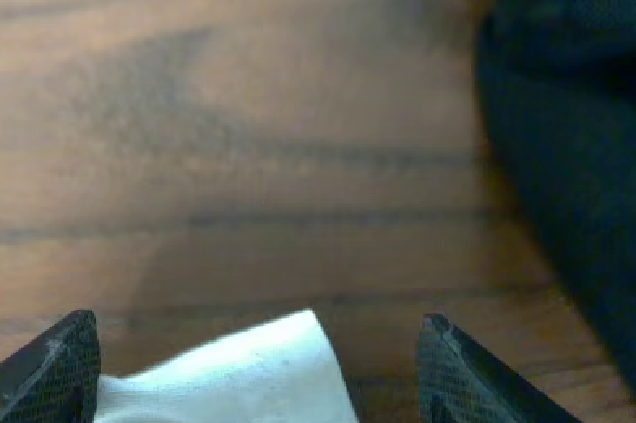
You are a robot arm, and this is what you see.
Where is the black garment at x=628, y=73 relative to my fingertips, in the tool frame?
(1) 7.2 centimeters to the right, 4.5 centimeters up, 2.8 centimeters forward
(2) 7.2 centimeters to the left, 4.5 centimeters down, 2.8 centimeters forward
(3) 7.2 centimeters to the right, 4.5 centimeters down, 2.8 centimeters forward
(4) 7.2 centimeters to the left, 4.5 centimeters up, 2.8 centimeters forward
(1)
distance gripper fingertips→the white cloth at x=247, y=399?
1.5 centimeters
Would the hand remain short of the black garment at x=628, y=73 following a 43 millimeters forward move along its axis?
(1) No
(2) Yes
(1)
